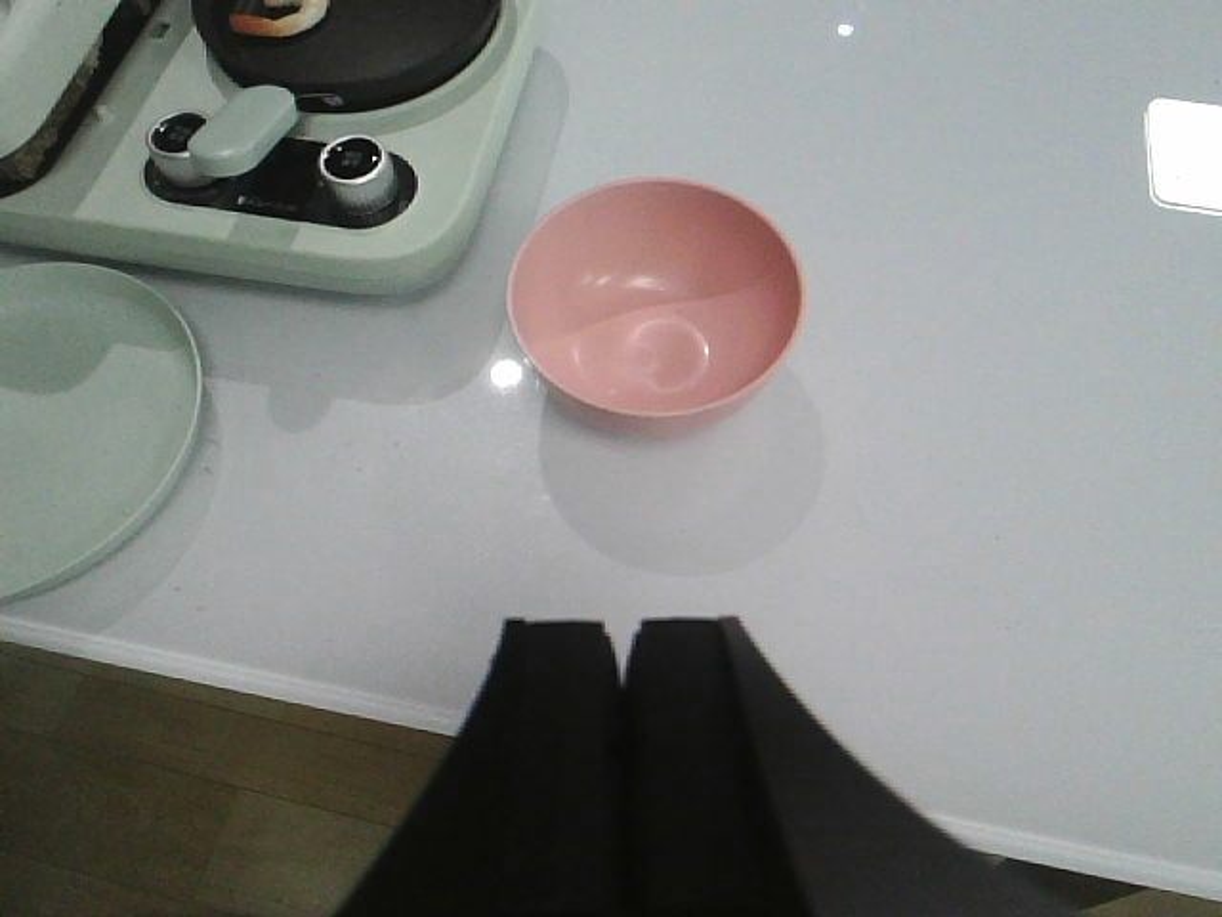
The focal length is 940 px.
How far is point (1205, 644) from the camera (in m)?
0.397
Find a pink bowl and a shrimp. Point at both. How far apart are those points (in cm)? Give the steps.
Pink bowl: pixel (655, 291), depth ≈ 47.6 cm
Shrimp: pixel (287, 29), depth ≈ 50.9 cm
Offset across the image ≈ 24.4 cm
Depth offset = 50.9 - 47.6 = 3.3 cm
Distance = sqrt(offset across the image^2 + depth offset^2) = sqrt(24.4^2 + 3.3^2) = 24.6 cm
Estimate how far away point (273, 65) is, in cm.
48.3
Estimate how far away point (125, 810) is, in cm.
111.5
